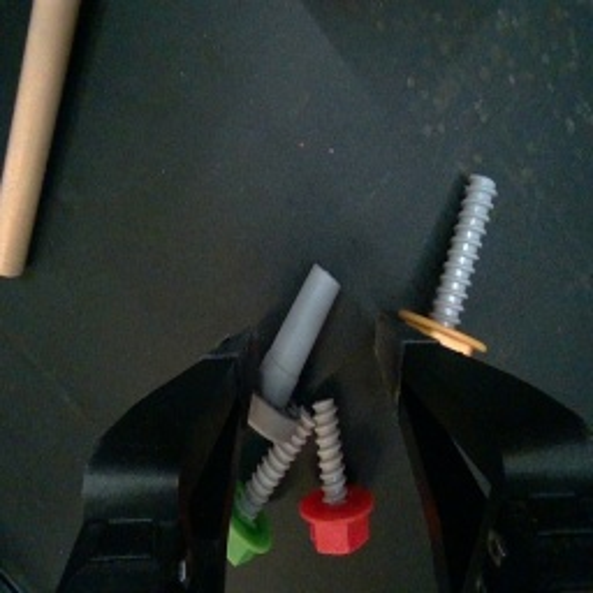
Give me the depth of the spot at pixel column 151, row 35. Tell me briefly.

Somewhere near 120mm.

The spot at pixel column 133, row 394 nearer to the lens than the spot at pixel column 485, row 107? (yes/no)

no

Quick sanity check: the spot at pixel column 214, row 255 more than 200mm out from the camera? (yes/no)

no

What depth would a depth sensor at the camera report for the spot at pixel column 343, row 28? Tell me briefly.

Approximately 113mm.

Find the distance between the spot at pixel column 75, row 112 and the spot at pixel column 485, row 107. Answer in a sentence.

That's roughly 138mm.

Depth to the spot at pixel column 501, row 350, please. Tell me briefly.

Roughly 124mm.

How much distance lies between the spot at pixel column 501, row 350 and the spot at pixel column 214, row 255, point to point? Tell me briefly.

Close to 103mm.

